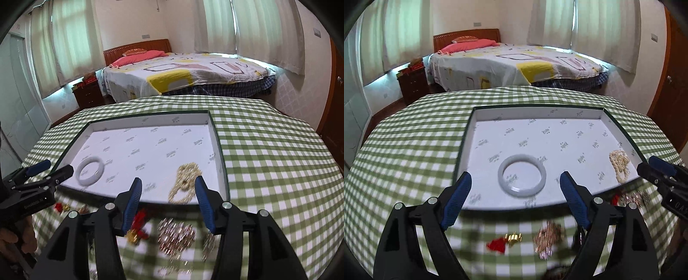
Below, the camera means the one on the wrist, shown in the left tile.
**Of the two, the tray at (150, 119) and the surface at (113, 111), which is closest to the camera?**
The tray at (150, 119).

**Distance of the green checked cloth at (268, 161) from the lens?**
19.4 centimetres.

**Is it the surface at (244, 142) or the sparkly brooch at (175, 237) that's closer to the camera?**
The sparkly brooch at (175, 237).

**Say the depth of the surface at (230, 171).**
19.6 centimetres.

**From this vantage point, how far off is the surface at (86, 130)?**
32.3 centimetres.

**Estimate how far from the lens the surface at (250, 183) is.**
17.3 centimetres.

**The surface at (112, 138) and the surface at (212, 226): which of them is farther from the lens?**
The surface at (112, 138).

